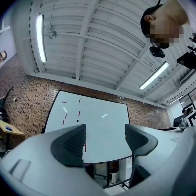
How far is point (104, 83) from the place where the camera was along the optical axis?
89.09 inches

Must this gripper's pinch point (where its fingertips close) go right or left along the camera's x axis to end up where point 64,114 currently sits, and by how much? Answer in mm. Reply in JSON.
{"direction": "left", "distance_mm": 456}

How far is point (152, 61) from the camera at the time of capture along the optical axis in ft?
3.734

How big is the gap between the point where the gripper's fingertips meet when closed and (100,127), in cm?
68.7

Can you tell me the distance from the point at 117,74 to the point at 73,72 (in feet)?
5.262

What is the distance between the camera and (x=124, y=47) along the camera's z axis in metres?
1.094

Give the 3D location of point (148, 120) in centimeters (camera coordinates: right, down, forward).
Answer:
(209.2, 100.1, 182.4)

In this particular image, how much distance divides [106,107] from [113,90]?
1.453 meters

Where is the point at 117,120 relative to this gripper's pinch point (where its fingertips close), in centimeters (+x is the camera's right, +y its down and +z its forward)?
(27.6, 29.5, 70.8)

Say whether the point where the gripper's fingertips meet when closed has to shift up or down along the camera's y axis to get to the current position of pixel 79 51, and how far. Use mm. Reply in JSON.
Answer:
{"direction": "up", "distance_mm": 1178}

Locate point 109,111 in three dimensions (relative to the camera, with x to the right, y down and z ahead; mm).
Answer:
(170, 215, 857)

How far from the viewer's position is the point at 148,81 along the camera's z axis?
1394 millimetres

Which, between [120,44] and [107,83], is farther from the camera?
[107,83]

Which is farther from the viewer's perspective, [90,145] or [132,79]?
[132,79]

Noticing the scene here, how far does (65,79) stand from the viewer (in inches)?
73.92

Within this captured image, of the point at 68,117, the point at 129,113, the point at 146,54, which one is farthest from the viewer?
the point at 129,113

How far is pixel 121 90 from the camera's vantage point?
249.1 centimetres

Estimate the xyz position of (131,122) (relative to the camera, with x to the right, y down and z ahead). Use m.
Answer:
(1.067, 0.802, 1.625)

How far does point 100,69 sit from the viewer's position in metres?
1.767

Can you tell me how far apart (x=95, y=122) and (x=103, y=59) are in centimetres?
161.9

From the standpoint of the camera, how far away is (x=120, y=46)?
108.9cm

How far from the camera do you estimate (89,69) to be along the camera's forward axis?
70.99 inches

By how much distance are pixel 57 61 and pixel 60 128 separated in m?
2.047

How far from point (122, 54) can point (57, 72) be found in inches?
92.53

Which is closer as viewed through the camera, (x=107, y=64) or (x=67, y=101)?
(x=67, y=101)

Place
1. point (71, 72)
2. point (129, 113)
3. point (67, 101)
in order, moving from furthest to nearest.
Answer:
point (71, 72) → point (129, 113) → point (67, 101)

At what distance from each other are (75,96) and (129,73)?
5.402 feet
